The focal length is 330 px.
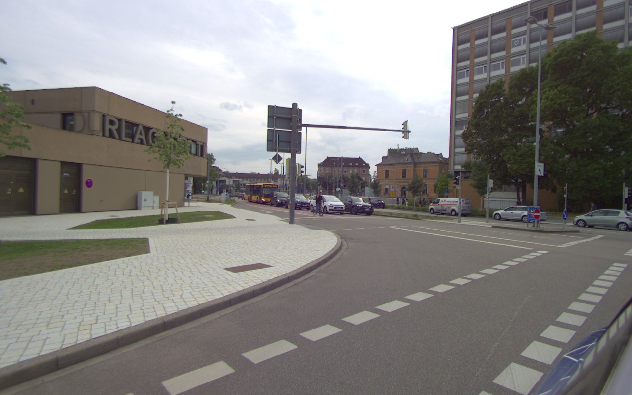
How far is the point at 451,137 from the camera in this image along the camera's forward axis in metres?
71.6

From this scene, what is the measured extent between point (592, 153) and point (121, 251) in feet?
143

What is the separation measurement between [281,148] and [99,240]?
946 centimetres

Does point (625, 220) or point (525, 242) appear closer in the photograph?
point (525, 242)

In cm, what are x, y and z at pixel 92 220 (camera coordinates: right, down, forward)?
(-1077, 125, 1601)

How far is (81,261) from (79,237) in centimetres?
469

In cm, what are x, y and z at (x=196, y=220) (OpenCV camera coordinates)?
(-602, 135, 1710)

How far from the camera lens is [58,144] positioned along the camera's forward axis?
18.0 meters

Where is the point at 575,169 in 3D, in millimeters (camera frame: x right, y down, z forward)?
(27022, -2368, 33450)

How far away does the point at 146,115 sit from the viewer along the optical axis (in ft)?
80.0

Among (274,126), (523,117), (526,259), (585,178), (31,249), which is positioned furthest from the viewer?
(523,117)

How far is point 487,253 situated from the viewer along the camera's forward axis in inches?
350

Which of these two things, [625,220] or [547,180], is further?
[547,180]

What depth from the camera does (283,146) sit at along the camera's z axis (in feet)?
57.1

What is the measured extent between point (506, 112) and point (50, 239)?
42.2 metres

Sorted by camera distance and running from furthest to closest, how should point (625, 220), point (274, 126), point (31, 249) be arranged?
point (625, 220) > point (274, 126) > point (31, 249)

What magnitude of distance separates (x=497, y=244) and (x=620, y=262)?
303 cm

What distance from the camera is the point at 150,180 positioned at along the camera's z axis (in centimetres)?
2504

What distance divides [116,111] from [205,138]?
35.5 feet

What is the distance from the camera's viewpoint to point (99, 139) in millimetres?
20496

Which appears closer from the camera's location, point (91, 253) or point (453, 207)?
point (91, 253)

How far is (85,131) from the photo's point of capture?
20210 mm

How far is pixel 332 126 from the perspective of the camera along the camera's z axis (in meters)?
18.3
